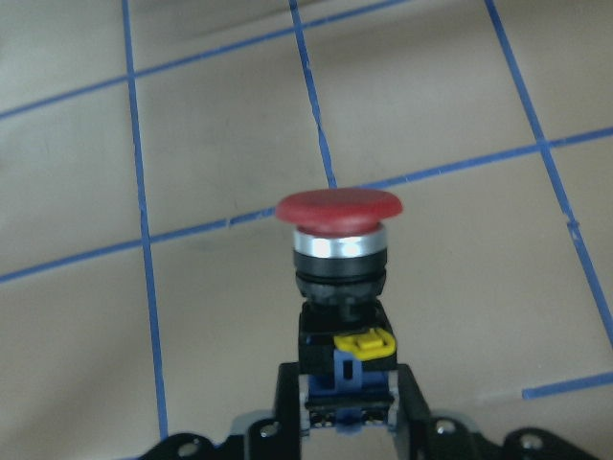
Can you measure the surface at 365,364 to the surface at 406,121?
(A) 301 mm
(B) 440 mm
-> B
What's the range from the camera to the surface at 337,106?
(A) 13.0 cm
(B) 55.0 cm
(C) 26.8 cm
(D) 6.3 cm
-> B
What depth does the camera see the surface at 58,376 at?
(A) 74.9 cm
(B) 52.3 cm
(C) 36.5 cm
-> B
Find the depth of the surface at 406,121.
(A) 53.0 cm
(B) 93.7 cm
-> A
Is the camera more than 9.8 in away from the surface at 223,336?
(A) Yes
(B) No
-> A
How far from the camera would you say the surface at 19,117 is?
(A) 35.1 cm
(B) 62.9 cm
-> B
